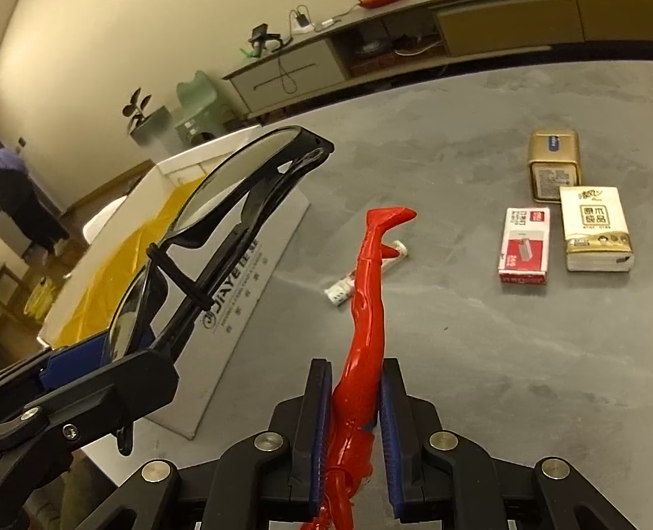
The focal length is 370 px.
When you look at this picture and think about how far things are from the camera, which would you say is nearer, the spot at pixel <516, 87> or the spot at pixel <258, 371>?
The spot at pixel <258, 371>
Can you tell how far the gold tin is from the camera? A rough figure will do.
25 cm
